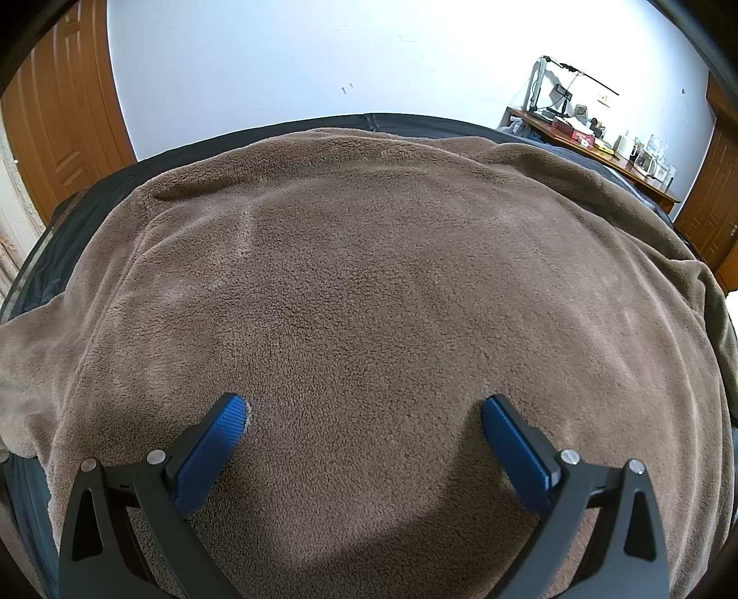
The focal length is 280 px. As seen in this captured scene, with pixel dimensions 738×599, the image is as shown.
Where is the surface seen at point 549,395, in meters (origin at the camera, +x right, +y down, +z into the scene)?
(0.085, 0.040, 0.105)

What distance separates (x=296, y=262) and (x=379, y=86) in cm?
154.5

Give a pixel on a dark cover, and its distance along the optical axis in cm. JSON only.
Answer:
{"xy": [415, 121], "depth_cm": 32.5}

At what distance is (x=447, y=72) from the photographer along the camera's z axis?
111.8cm

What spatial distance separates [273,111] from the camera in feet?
3.804

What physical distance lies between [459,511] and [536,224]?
0.193 meters

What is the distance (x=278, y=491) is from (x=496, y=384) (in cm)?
9.8

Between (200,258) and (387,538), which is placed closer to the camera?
(387,538)

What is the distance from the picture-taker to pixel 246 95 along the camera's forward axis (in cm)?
104.2

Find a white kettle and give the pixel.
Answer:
(624, 144)

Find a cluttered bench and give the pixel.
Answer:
[595, 138]

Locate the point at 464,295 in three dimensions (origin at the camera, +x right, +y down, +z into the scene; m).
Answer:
(0.050, -0.007, 0.137)

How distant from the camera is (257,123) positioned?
118.7 cm

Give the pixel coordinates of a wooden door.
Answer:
[60, 115]

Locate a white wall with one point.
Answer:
(323,60)

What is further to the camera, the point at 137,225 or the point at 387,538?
the point at 137,225

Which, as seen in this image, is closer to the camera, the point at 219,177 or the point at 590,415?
the point at 590,415

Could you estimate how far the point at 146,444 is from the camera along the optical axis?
8.5 cm

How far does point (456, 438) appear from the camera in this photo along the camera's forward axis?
97 mm

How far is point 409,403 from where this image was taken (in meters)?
0.105

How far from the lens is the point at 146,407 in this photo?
94 mm

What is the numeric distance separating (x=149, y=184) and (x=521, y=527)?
307 millimetres
